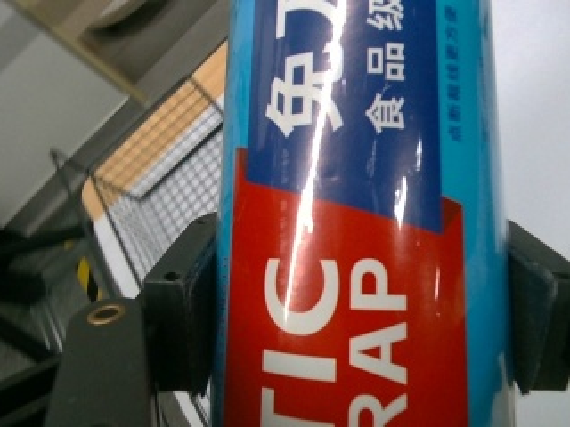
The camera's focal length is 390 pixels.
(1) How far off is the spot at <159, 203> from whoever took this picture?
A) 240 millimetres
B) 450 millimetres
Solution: B
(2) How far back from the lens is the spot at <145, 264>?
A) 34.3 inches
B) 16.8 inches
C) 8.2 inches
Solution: B
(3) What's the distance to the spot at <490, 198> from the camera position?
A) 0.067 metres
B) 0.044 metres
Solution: A
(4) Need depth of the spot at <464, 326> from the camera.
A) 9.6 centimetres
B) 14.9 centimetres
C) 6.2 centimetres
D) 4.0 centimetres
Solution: C
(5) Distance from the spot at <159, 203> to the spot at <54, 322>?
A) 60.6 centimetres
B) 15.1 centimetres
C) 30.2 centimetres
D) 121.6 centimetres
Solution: D
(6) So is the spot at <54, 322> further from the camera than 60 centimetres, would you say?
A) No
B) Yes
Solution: B
